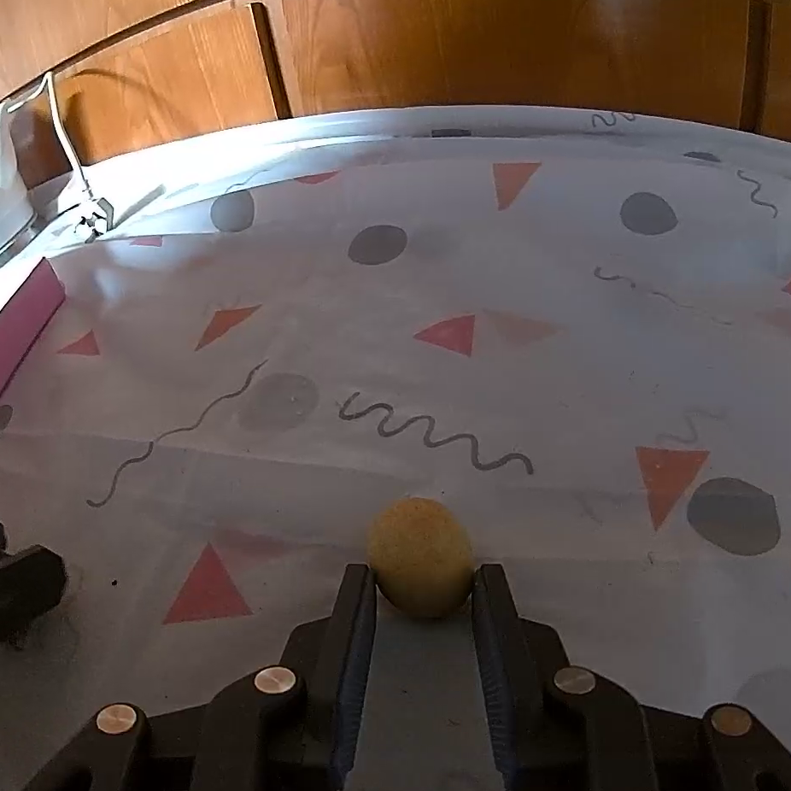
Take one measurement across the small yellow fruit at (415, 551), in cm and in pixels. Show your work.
Real size ≈ 2.9 cm
Edges: (383, 511), (460, 608)
Size in pixels = sqrt((460 - 383)^2 + (608 - 511)^2) = 124 px
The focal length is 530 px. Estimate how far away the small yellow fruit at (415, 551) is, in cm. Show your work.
Depth = focal length * real size / size in pixels = 530 * 2.9 / 124 = 12.4 cm
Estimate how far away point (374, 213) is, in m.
0.259
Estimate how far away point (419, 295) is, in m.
0.218
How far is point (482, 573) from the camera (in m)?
0.113
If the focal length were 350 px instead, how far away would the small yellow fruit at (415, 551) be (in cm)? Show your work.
Depth = focal length * real size / size in pixels = 350 * 2.9 / 124 = 8.2 cm
